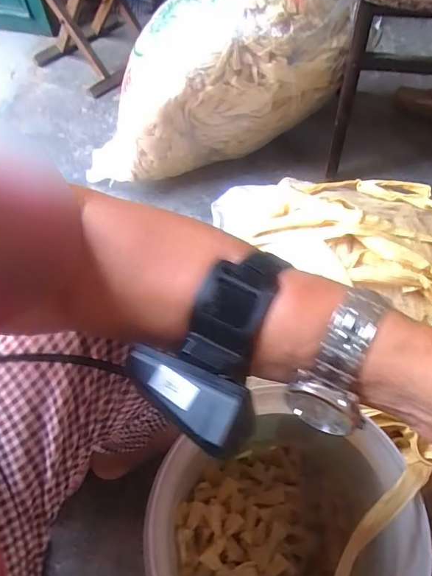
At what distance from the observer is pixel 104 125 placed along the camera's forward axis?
1197mm

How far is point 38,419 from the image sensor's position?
1.106ft

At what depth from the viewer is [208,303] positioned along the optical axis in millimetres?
211

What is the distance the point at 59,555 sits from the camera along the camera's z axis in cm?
62.5

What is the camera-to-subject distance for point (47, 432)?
33.7 cm

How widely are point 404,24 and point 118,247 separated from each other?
1.602 m

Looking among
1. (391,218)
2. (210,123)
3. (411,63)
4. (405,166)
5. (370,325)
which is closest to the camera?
(370,325)

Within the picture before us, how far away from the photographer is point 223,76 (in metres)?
0.828

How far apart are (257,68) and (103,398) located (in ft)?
2.309

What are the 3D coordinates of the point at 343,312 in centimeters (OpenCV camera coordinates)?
(5.8, 1.1, 19.2)

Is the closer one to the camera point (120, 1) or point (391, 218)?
point (391, 218)

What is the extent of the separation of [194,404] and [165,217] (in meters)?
0.103

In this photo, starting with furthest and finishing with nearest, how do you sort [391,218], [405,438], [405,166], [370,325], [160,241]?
[405,166] → [391,218] → [405,438] → [160,241] → [370,325]

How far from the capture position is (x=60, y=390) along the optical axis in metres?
0.328

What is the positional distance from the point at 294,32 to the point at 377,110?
439 mm

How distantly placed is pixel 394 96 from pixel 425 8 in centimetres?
51.6

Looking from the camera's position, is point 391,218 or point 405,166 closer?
point 391,218

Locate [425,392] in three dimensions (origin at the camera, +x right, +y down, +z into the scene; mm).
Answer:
(87, 43, 174)

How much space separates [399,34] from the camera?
144.8 cm

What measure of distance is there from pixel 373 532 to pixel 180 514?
0.227m

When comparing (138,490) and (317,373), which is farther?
(138,490)

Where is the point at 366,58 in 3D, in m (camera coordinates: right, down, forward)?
(0.281, -0.426, 0.793)

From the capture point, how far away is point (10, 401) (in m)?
0.338
